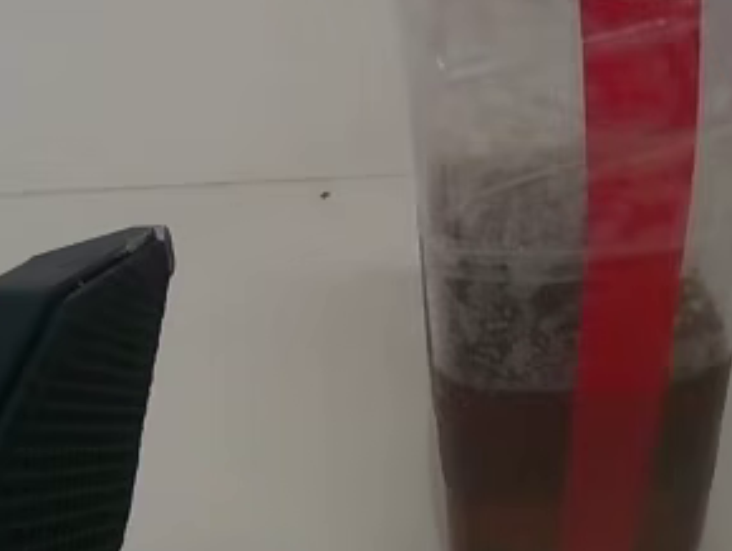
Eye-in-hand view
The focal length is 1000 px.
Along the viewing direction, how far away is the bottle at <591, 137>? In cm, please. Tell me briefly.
Depth: 11.4 cm.
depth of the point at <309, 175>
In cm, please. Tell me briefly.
Maybe 26.3 cm.
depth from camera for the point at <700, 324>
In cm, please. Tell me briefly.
Depth: 13.4 cm.
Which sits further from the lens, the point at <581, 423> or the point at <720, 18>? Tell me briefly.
My answer is the point at <581, 423>.
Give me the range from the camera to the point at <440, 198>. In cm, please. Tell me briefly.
The point at <440, 198> sits about 12.6 cm away.
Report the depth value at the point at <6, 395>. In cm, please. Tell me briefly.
Roughly 6.8 cm.
